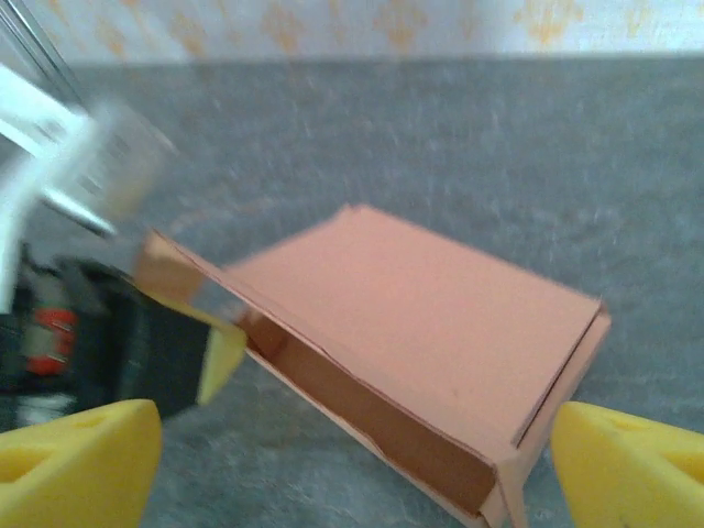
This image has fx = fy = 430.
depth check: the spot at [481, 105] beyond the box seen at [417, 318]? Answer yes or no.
yes
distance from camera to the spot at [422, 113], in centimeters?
It's roughly 39.0 cm from the lens.
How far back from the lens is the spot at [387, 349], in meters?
Close to 0.172 m.
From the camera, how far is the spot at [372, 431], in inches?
Looks like 8.3 in.
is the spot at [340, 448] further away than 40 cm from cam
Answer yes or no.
no
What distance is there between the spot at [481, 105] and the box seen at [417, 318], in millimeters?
I get 269 mm.
